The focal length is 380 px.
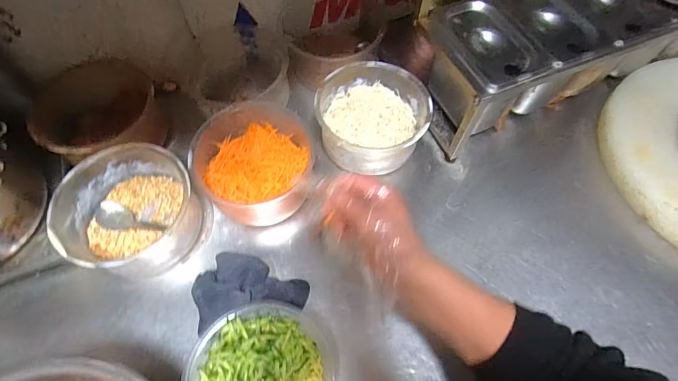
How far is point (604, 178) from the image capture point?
640 mm

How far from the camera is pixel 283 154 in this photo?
1.969ft

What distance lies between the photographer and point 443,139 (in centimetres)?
63.6

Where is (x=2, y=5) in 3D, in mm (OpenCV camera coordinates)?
(-455, -250, 511)

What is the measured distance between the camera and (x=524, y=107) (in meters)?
0.66

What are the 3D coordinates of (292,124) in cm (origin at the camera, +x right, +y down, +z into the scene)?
(-7.6, -10.8, 62.2)

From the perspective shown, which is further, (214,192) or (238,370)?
(214,192)

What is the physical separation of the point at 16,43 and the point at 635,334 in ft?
3.19

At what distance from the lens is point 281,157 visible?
598 millimetres

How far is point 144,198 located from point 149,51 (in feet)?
0.80

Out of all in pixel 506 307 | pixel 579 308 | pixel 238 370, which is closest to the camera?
pixel 506 307

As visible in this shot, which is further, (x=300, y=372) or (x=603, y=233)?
(x=603, y=233)

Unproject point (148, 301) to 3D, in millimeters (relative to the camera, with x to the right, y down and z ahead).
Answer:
(-266, 155, 528)

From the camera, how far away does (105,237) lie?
1.797 ft

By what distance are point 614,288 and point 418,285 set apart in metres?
0.39

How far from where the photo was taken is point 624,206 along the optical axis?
608mm

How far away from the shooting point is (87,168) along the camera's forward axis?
0.53 meters

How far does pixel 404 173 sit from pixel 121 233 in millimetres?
443

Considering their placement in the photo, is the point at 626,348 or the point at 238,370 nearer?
the point at 238,370

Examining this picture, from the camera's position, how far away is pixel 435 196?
609 millimetres

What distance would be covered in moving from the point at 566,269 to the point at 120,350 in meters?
0.64

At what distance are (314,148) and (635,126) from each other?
0.54 m

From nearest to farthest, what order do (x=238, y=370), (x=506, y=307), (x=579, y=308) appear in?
(x=506, y=307)
(x=238, y=370)
(x=579, y=308)
